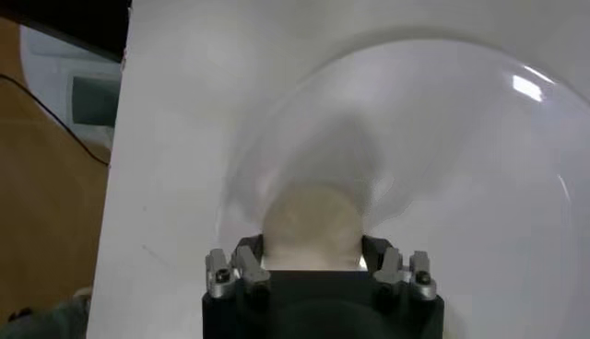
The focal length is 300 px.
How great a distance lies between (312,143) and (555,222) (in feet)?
0.668

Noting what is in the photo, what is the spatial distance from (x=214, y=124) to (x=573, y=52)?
30.0cm

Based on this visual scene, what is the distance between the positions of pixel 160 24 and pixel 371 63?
184 mm

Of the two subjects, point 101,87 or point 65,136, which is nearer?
point 101,87

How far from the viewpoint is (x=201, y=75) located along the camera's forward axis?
0.258 meters

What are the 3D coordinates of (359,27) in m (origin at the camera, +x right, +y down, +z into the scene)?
(0.051, -0.121, 0.252)

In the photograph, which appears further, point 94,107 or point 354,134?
point 94,107

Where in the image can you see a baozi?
(312, 224)

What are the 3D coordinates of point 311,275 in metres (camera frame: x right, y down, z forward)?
(0.007, 0.056, 0.162)

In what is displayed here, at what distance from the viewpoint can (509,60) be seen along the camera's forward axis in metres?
0.230

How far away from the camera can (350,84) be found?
237 mm

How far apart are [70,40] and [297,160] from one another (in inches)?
27.07

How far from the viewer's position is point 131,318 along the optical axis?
0.843ft

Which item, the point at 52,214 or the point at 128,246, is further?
the point at 52,214

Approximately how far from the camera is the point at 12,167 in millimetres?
1017

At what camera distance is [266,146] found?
23.9cm

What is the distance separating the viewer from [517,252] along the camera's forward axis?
241mm

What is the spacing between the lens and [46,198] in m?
1.011
